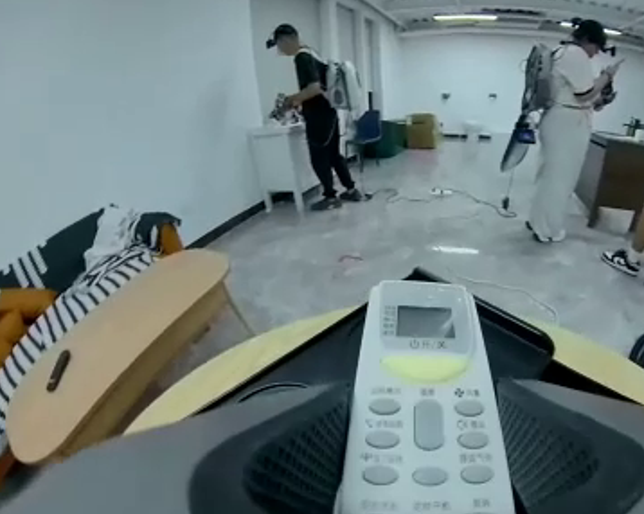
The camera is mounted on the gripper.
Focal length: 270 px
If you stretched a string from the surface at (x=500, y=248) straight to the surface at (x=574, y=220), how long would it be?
0.99 metres
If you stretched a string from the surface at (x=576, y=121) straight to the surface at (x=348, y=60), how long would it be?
3.97 metres
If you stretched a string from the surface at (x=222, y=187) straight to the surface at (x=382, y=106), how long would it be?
3.97 metres
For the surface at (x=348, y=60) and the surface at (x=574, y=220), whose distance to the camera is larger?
the surface at (x=348, y=60)
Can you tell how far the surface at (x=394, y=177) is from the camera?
3.30 metres
